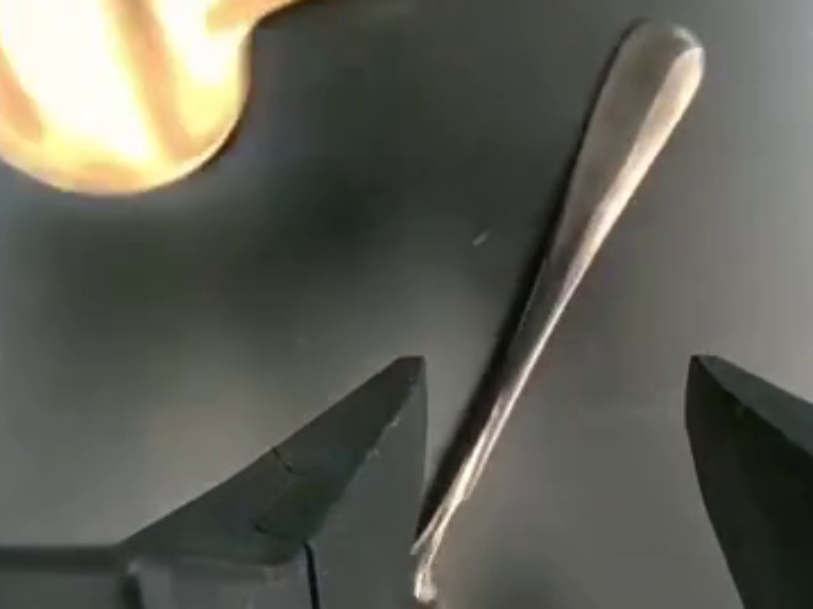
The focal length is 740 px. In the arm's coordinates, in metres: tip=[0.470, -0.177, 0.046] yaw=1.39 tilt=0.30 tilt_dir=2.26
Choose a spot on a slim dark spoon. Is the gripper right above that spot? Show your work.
Slim dark spoon: pixel (565, 238)
Where the gripper would land: (512, 329)
Gap right in the picture ≈ 0.011 m
Gap up in the picture ≈ 0.019 m
Picture right, in the arm's axes = (cos(yaw), sin(yaw)) = (cos(1.39), sin(1.39)) = (0.180, 0.984)
Picture up, in the arm's axes = (-sin(yaw), cos(yaw)) = (-0.984, 0.180)
Move = gap right × picture right + gap up × picture up = 0.011 × (0.180, 0.984) + 0.019 × (-0.984, 0.180) = (-0.017, 0.014) m
Goal = tip + move = (0.470, -0.177) + (-0.017, 0.014) = (0.453, -0.163) m
Distance to move = √((-0.017)² + 0.014²) = 0.022 m
Lined up (within 0.02 m)? 0.022 ≥ 0.02, so no
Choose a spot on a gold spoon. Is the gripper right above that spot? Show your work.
Gold spoon: pixel (91, 59)
Where the gripper would land: (512, 329)
Gap right in the picture ≈ -0.074 m
Gap up in the picture ≈ 0.050 m
Picture right, in the arm's axes = (cos(yaw), sin(yaw)) = (cos(1.39), sin(1.39)) = (0.180, 0.984)
Picture up, in the arm's axes = (-sin(yaw), cos(yaw)) = (-0.984, 0.180)
Move = gap right × picture right + gap up × picture up = -0.074 × (0.180, 0.984) + 0.050 × (-0.984, 0.180) = (-0.063, -0.064) m
Goal = tip + move = (0.470, -0.177) + (-0.063, -0.064) = (0.407, -0.241) m
Distance to move = √((-0.063)² + (-0.064)²) = 0.090 m
Lined up (within 0.02 m)? 0.090 ≥ 0.02, so no
